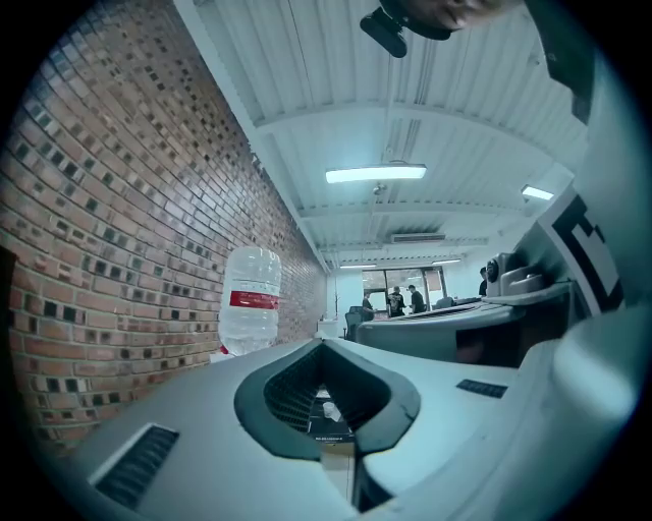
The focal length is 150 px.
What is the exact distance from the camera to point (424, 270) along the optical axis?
4.581m

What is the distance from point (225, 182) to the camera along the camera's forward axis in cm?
87.9

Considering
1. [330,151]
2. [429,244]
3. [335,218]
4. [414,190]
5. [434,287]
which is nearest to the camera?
[330,151]

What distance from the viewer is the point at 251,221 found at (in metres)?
1.201

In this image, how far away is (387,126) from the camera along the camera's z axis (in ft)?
4.333

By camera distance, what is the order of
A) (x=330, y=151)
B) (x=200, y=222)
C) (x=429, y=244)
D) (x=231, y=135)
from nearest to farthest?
(x=200, y=222) < (x=231, y=135) < (x=330, y=151) < (x=429, y=244)

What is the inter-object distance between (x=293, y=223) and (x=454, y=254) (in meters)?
5.250

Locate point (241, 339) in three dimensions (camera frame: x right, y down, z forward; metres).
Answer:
(-0.289, 0.282, 0.449)

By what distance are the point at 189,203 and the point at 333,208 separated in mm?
2302

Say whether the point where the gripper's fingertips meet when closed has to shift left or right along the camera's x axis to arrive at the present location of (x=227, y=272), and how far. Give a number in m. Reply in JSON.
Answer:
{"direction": "left", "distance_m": 0.387}

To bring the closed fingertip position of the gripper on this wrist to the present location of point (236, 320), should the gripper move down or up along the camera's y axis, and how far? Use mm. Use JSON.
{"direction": "down", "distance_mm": 164}

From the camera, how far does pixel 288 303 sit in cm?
191.8

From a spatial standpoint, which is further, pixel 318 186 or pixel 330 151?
pixel 318 186

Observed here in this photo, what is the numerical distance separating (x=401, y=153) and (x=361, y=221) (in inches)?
62.88

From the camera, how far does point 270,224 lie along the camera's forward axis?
61.23 inches

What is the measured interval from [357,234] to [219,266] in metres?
3.150

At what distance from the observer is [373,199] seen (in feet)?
7.865

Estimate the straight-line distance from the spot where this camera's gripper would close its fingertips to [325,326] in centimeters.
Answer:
372.2

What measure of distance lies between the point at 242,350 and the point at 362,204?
8.807ft

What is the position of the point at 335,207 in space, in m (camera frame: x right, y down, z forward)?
(0.161, -0.899, 2.676)

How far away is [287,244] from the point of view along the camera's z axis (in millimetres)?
2023

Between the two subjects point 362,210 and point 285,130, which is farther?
point 362,210

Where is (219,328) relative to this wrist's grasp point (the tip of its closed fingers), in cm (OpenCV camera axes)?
(-39.9, 20.7, 35.6)

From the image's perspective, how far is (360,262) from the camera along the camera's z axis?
461.4 cm

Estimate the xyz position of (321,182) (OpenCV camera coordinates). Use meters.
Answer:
(-0.079, -1.118, 2.169)

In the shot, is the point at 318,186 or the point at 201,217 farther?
the point at 318,186

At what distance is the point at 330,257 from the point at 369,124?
10.958ft
